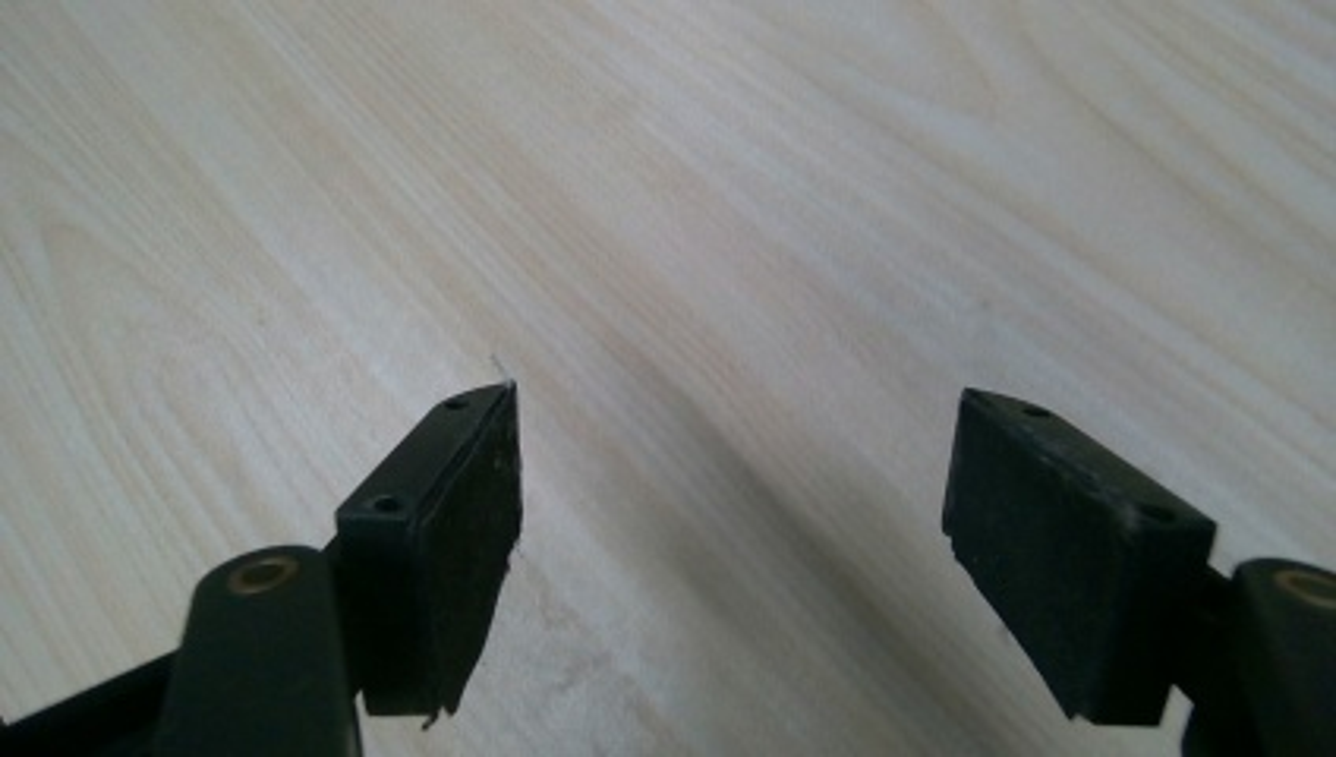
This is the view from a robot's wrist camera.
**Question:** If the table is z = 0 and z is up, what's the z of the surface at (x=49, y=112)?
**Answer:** 0mm

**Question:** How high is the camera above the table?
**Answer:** 138mm

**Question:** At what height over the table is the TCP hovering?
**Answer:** 26mm

